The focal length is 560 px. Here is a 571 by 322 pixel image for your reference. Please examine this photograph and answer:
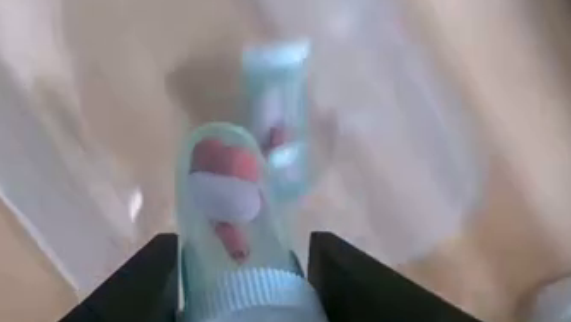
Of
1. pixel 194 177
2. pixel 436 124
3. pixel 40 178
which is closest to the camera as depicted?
pixel 194 177

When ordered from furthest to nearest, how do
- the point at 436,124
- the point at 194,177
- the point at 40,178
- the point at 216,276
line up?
the point at 436,124 > the point at 40,178 > the point at 194,177 > the point at 216,276

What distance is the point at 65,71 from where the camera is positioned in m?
0.215

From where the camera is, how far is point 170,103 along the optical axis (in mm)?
229

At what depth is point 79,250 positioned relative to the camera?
0.229 m

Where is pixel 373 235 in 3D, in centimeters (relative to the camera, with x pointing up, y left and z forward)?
(-3.4, -3.9, 26.5)

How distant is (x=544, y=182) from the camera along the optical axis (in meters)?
0.285

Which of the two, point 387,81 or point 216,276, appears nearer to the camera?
point 216,276

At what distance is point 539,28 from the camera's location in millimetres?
269

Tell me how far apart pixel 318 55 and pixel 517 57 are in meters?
0.094

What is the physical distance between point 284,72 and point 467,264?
13.1 centimetres

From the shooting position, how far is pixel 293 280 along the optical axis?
90 millimetres

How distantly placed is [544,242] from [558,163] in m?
0.039

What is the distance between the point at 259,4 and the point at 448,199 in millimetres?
126

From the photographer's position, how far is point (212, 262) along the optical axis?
9.2 centimetres

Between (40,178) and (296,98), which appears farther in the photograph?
(296,98)

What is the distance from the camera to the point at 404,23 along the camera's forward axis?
0.251 metres

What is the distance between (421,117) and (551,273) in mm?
108

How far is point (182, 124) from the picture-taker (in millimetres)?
232

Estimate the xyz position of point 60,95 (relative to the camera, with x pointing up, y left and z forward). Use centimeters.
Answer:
(2.7, 9.2, 21.6)

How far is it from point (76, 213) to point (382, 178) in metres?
0.137

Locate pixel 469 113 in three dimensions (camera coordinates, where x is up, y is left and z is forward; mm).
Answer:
(21, -82, 268)

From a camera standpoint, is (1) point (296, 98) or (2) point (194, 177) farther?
(1) point (296, 98)
